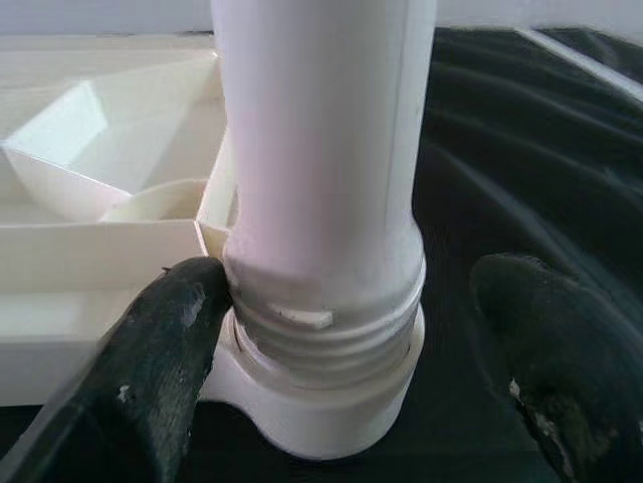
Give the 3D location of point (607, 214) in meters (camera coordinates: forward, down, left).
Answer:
(0.204, -0.011, -0.145)

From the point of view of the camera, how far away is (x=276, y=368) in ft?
0.316

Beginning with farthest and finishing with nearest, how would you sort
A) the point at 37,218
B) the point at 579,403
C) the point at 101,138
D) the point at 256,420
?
the point at 101,138 > the point at 37,218 > the point at 256,420 > the point at 579,403

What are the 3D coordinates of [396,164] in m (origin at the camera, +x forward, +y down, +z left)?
(0.066, -0.012, -0.012)

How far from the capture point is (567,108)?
0.319 metres

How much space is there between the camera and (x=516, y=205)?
0.212 metres

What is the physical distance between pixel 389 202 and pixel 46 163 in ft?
0.683

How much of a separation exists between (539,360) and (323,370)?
4.3 centimetres

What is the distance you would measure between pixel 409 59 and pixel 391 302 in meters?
0.045

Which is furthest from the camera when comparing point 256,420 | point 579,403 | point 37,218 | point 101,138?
point 101,138

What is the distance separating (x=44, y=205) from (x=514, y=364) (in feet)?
0.725

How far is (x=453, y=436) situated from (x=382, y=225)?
3.19 inches

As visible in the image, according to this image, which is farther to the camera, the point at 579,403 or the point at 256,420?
the point at 256,420

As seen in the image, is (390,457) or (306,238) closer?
(306,238)

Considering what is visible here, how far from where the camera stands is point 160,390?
0.062 m

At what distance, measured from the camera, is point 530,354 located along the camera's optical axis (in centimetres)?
7.0

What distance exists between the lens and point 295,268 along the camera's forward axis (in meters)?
0.076

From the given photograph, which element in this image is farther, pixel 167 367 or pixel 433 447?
pixel 433 447

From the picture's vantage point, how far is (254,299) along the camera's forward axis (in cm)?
8.6

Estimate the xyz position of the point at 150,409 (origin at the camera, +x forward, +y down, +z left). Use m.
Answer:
(0.060, 0.025, 0.025)

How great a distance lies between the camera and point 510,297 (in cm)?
8.0

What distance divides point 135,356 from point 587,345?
69 millimetres

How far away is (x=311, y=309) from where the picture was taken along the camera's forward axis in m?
0.080
